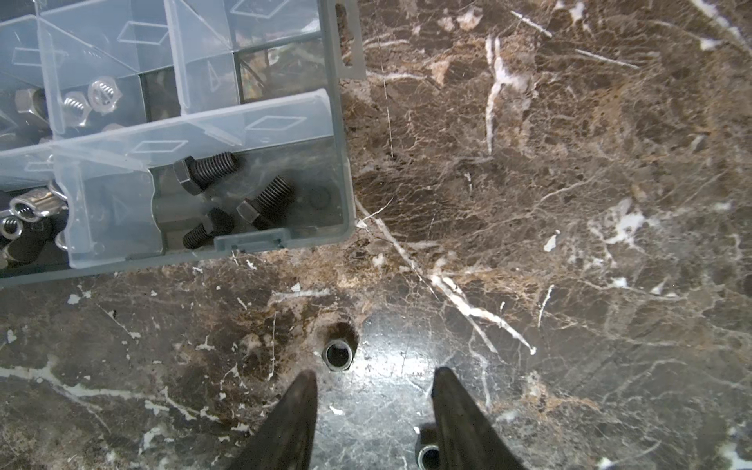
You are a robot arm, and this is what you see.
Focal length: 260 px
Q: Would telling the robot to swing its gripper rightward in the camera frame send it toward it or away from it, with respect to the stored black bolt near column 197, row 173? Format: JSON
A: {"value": "away from it"}
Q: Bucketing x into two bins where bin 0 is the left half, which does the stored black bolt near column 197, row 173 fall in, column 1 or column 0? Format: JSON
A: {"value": "column 0"}
